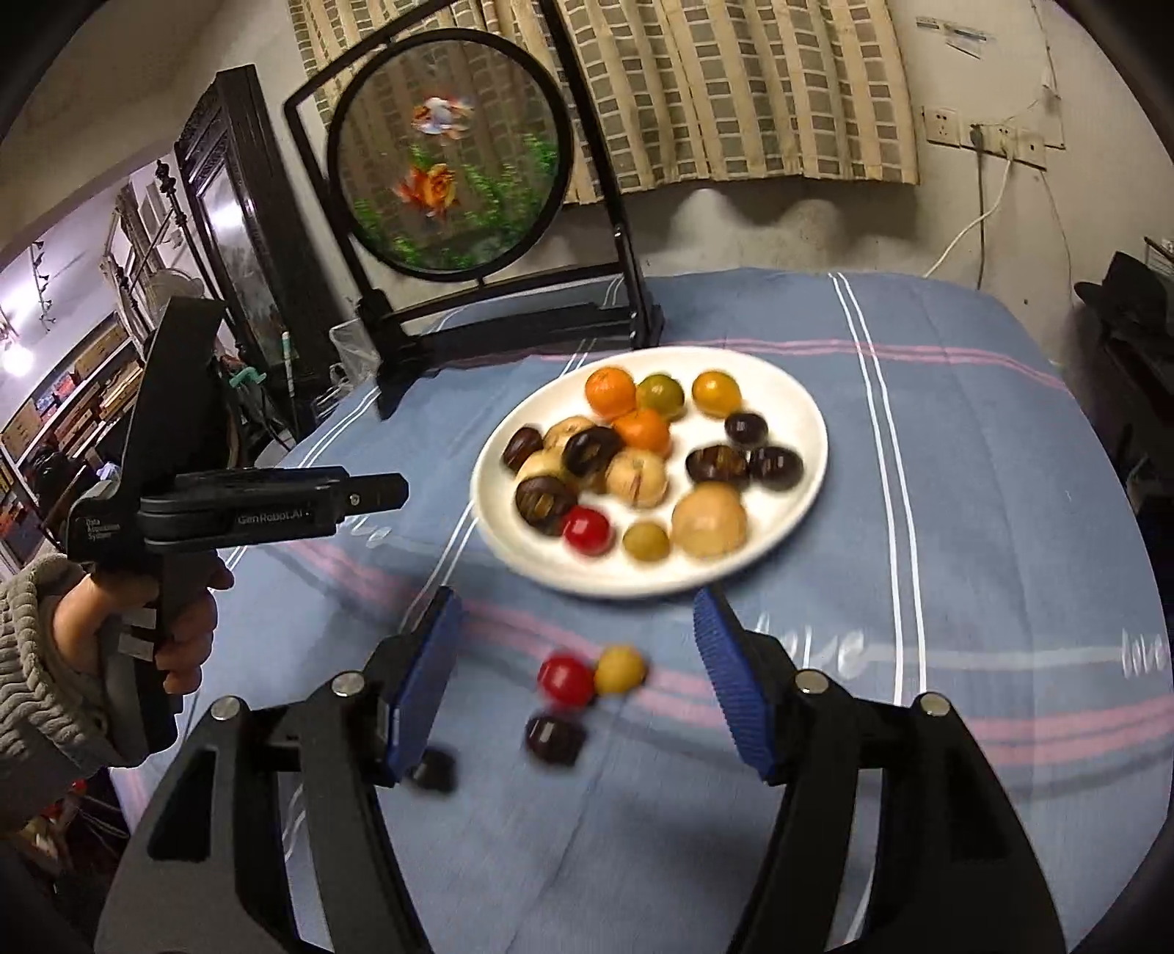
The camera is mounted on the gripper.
**Question:** The gripper's maximum opening is 2.2 inches. Is the red tomato seen at (x=588, y=529) narrow enough to go between the fingers?
Options: No | Yes
**Answer:** Yes

**Question:** i want the small green fruit seen at (x=644, y=543) where the red tomato seen at (x=588, y=529) is. how far left/right, up/down and forward/back in camera terms?
Options: right 1.3 inches, up 0.3 inches and forward 0.6 inches | left 1.3 inches, up 0.3 inches and forward 0.6 inches
**Answer:** left 1.3 inches, up 0.3 inches and forward 0.6 inches

